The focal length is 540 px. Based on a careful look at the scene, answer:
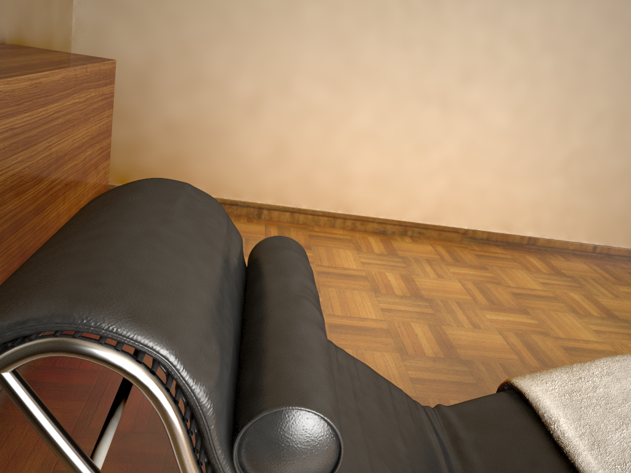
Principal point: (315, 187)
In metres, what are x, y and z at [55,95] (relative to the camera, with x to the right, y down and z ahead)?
(-0.79, -0.28, 1.66)

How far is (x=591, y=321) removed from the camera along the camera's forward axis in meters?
2.68

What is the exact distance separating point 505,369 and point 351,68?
1845mm

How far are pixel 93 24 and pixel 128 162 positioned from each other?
79 centimetres

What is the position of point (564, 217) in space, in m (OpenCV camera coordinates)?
(1.64, 0.19, 3.57)

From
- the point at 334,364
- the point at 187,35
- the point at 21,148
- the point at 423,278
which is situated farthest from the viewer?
the point at 187,35

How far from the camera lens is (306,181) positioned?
11.0ft

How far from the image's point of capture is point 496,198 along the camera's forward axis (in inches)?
138

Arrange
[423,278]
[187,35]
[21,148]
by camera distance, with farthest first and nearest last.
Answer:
[187,35] → [423,278] → [21,148]

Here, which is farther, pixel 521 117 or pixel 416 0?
pixel 521 117

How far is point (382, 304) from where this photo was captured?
8.18 feet

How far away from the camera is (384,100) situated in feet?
10.7

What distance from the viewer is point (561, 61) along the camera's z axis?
3290mm

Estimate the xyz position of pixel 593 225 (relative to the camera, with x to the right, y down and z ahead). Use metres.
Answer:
(1.85, 0.25, 3.61)

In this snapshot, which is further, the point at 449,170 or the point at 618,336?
the point at 449,170

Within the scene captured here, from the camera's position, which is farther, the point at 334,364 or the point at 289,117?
the point at 289,117

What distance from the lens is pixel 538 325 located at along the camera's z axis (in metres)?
2.54

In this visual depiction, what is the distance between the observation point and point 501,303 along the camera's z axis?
2.71 metres

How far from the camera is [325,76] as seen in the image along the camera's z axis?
3.19 meters

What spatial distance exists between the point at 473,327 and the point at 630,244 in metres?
1.91

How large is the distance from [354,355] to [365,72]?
175cm

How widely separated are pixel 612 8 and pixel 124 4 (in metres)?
2.82

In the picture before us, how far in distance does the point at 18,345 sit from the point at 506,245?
3.42 m
